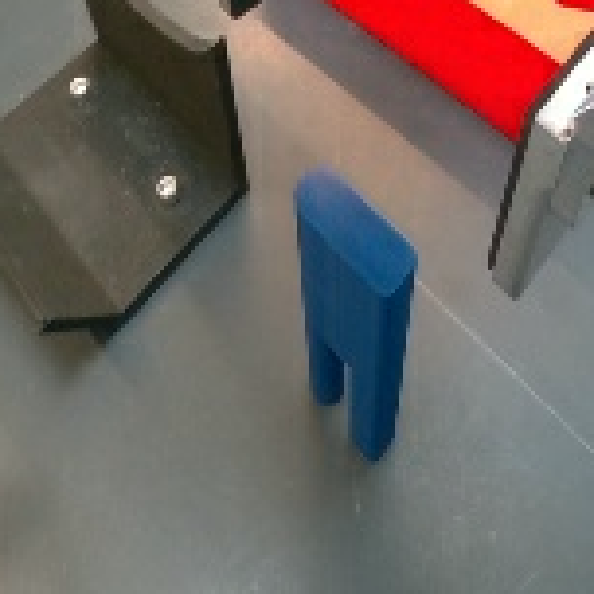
point (134,212) camera distance = 0.296 m
point (33,244) camera distance = 0.275 m
point (37,447) camera distance = 0.262 m
point (240,517) camera distance = 0.245 m
point (283,275) camera distance = 0.284 m
point (427,29) camera distance = 0.306 m
point (56,5) depth value = 0.367 m
